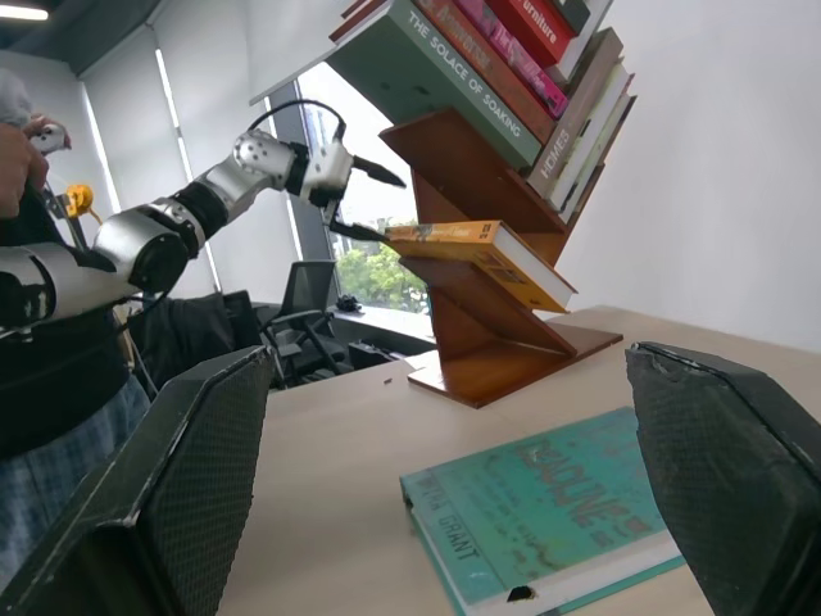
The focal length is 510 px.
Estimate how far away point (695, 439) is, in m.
0.076
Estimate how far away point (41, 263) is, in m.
0.382
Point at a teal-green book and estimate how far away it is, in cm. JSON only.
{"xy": [543, 525], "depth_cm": 34.7}
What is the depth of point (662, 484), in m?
0.086
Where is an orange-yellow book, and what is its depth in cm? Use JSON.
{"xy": [485, 244], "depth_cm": 50.7}
